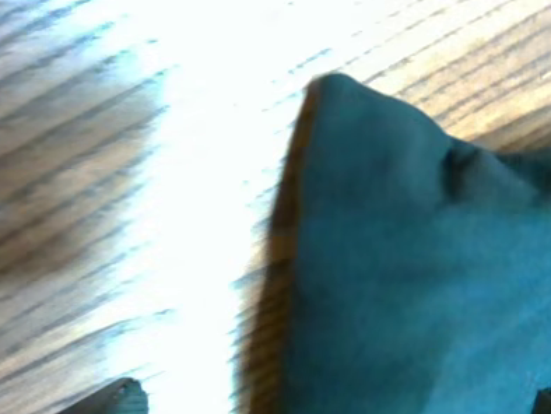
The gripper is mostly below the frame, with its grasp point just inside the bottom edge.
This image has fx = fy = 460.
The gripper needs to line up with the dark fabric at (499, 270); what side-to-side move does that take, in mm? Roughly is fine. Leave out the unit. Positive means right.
60
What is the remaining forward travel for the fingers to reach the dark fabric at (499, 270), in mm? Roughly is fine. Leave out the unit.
78
